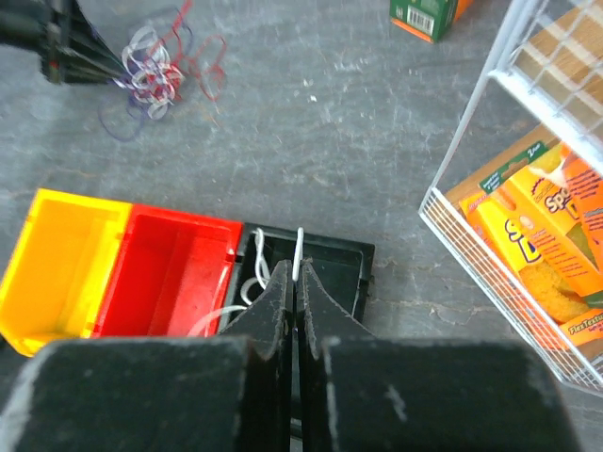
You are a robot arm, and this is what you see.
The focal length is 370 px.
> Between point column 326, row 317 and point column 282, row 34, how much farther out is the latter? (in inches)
15.3
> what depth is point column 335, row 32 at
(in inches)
18.2
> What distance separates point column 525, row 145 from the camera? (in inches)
14.8
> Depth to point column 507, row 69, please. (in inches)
5.9
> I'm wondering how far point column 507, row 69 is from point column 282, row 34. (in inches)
15.5
